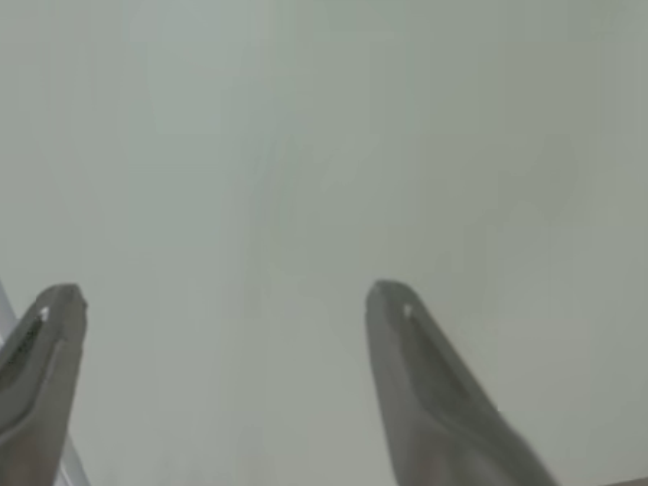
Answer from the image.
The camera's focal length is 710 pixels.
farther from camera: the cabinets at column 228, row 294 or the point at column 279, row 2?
cabinets at column 228, row 294
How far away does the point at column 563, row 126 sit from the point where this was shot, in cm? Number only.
35.8
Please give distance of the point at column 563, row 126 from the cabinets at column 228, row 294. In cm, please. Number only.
18.5
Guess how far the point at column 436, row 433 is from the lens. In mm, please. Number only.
84
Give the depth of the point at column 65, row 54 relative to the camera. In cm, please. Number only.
28.2
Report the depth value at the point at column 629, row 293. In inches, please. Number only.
17.1
